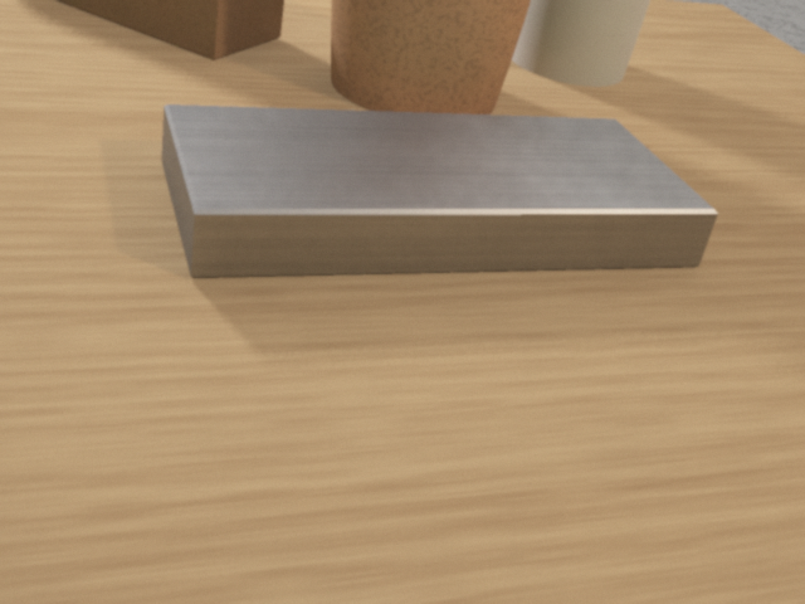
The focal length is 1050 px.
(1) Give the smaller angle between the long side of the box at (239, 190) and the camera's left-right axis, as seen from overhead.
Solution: 17°.
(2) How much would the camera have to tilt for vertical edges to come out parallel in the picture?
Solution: 32°.
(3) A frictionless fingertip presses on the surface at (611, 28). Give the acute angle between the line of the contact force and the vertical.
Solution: 87°.
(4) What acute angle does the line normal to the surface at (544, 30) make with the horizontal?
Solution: 3°.
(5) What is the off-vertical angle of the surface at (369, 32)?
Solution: 6°.
